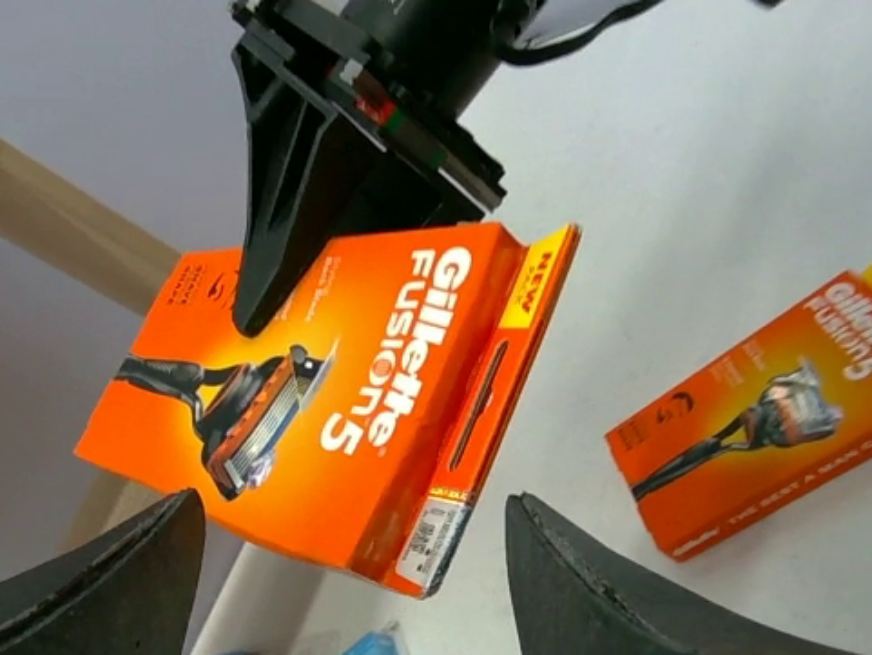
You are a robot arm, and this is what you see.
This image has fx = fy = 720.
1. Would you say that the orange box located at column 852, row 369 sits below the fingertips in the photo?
no
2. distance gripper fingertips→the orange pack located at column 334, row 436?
4.9 centimeters
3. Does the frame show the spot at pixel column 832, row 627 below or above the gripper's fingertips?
below
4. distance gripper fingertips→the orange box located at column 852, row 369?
36.1 centimeters
